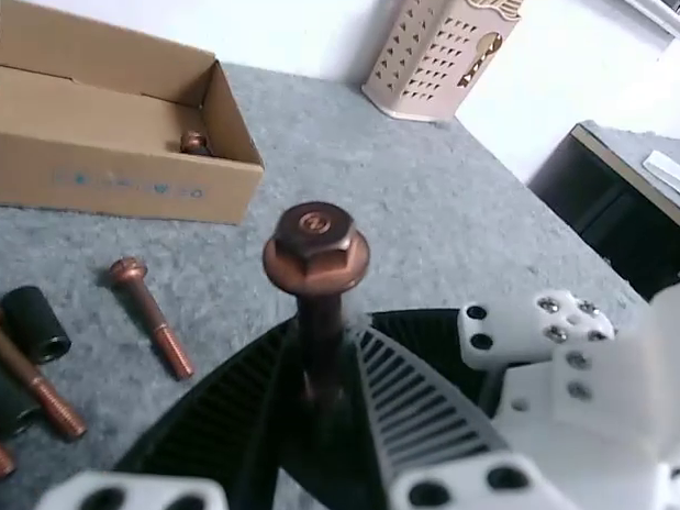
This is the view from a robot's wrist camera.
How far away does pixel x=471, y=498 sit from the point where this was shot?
I'd say 0.071 m.
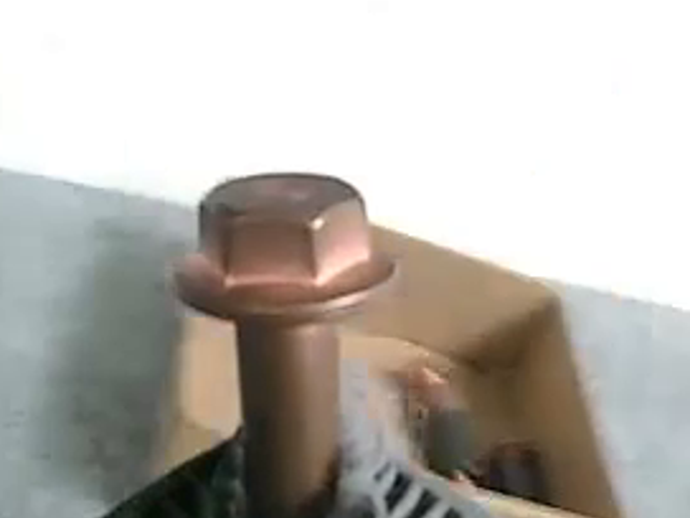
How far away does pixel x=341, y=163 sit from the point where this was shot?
I'd say 0.531 m.
